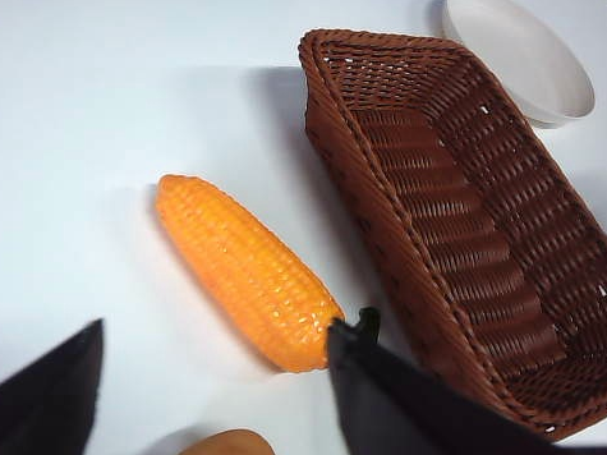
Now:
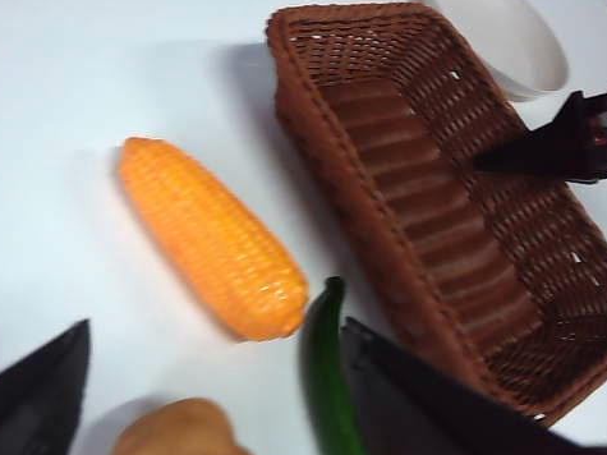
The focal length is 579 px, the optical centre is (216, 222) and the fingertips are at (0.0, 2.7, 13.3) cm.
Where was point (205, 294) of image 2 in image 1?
[243, 326]
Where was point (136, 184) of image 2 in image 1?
[173, 220]
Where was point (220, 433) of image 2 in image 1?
out of view
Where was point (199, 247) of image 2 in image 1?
[236, 280]
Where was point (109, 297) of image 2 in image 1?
[144, 329]
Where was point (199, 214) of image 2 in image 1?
[236, 248]
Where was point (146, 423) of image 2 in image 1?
[191, 454]
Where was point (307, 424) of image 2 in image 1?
out of view
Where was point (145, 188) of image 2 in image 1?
[181, 224]
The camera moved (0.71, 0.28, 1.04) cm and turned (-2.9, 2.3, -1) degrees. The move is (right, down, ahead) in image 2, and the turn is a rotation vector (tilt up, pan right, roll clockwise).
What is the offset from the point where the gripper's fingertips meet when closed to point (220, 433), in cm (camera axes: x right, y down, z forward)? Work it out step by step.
Match in image 1: out of view, so can't triangulate
Depth ≈ 23.3 cm
Right of the camera = (x - centre x) · depth / focal length = (220 - 216) · 23.3 / 579 = 0.2 cm
Down from the camera = (y - centre y) · depth / focal length = (433 - 222) · 23.3 / 579 = 8.5 cm
From the fingertips = (right, down, depth) - fingertips = (0.2, 8.5, 23.3) - (0.0, 2.7, 13.3) = (0.2, 5.8, 10.0) cm
Would the fingertips close on that exact spot? no
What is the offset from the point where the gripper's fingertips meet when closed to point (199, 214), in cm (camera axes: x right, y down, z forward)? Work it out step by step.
Match in image 1: (236, 248)
Lens distortion: small
Without the rotation = (236, 248) rotated by (2.9, -2.3, 1) degrees = (213, 219)
Shift in x = 213 - 199 = 14 px
Pixels from centre = 213 - 216 = -3 px
Depth = (focal length · move right - pixels from centre · move ahead) / shift = (579 · 0.71 - (-3) · 1.04) / 14 = (411.09 - (-3.12)) / 14 = 414.21 / 14 = 29.6 cm
Right of the camera = (x - centre x) · depth / focal length = (199 - 216) · 29.6 / 579 = -0.9 cm
Down from the camera = (y - centre y) · depth / focal length = (214 - 222) · 29.6 / 579 = -0.4 cm
From the fingertips = (right, down, depth) - fingertips = (-0.9, -0.4, 29.6) - (0.0, 2.7, 13.3) = (-0.9, -3.1, 16.3) cm
Would the fingertips close on that exact spot? no
